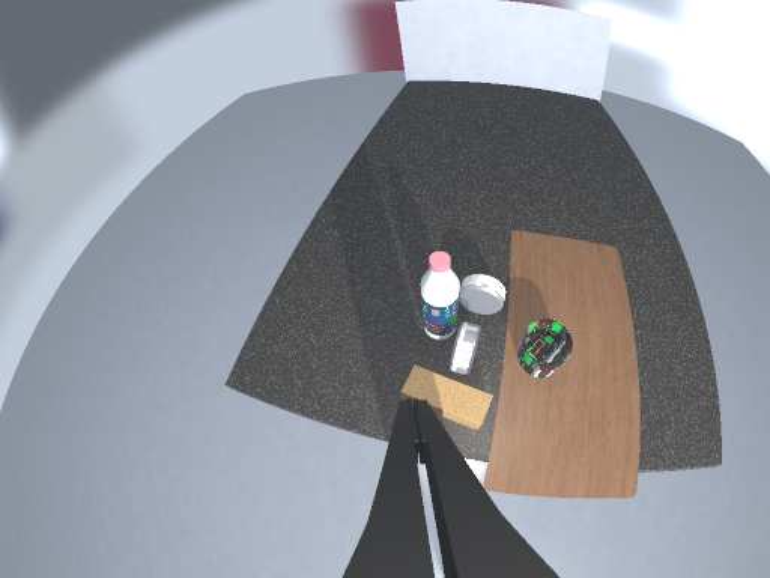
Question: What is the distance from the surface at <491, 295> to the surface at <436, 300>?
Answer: 121 mm.

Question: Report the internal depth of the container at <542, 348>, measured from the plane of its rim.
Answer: 52 mm.

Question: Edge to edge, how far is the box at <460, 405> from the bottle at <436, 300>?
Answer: 77 mm.

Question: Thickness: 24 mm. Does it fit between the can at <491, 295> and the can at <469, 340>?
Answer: Yes.

